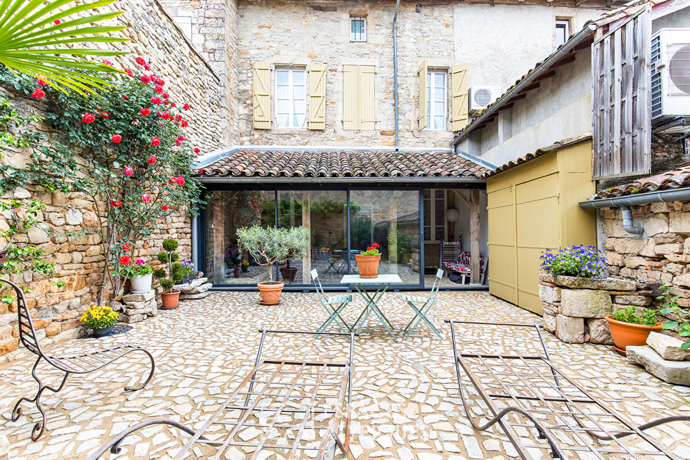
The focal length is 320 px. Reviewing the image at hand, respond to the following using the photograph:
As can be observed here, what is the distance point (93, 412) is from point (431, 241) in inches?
325

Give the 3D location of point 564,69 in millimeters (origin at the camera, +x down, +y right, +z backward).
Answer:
(-2554, 3504, -5043)

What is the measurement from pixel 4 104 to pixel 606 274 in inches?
273

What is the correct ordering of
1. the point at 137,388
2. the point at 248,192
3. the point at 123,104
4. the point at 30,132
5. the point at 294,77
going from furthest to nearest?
the point at 294,77, the point at 248,192, the point at 123,104, the point at 30,132, the point at 137,388

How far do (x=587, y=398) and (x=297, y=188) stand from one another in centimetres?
590

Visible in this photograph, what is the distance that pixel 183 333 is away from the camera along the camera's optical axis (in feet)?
13.8

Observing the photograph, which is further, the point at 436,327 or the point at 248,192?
the point at 248,192

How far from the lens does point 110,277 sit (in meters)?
4.54

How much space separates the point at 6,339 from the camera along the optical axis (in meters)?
3.25

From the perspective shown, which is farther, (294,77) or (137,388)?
(294,77)

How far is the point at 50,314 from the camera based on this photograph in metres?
3.72

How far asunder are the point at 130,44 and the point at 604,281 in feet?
24.0

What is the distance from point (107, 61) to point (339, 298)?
14.2ft

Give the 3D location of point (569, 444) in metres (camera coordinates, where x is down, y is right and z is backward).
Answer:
(1.35, 1.42, -2.00)

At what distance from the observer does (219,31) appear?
7.82m

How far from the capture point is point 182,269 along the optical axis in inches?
231

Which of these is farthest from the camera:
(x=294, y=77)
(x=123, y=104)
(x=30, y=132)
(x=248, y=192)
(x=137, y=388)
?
(x=294, y=77)

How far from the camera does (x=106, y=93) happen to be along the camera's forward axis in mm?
4168

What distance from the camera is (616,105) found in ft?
12.7

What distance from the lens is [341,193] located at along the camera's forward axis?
277 inches

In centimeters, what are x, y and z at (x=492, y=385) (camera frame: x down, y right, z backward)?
(139, 131, -282)

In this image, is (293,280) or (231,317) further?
(293,280)

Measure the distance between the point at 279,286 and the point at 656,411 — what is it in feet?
16.3
